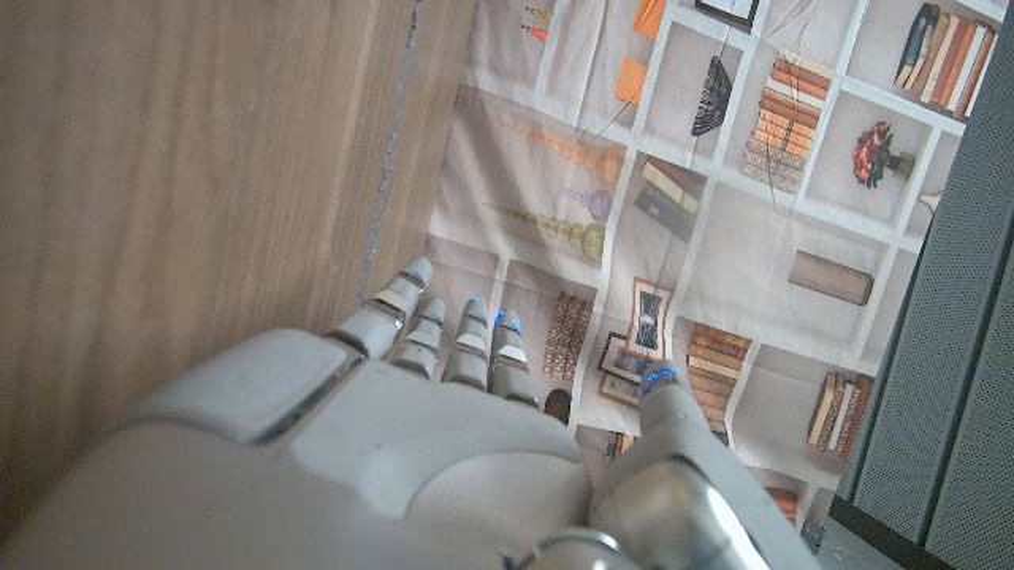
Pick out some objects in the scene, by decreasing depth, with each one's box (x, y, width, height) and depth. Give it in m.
- bookshelf print curtain: [428, 0, 575, 492], 0.568 m
- brown wooden panel: [366, 0, 109, 294], 0.357 m

